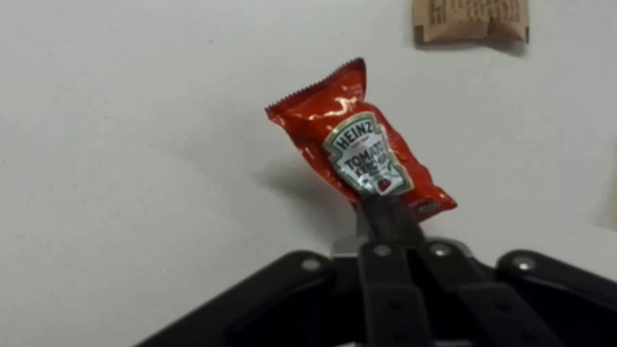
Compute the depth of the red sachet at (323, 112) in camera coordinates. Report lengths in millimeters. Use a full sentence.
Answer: In camera coordinates, the red sachet at (323, 112) has a depth of 166 mm.
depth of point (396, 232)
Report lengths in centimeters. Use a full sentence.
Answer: In this image, the depth of point (396, 232) is roughly 14.2 cm.
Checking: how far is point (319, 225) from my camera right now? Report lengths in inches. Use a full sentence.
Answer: Point (319, 225) is at a depth of 7.7 in.
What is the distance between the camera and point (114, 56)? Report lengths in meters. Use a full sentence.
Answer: The camera sees point (114, 56) at a depth of 0.200 m.
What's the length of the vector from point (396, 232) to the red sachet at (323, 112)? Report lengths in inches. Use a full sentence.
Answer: The vector from point (396, 232) to the red sachet at (323, 112) has a length of 1.9 in.
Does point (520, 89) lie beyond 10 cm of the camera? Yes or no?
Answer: yes
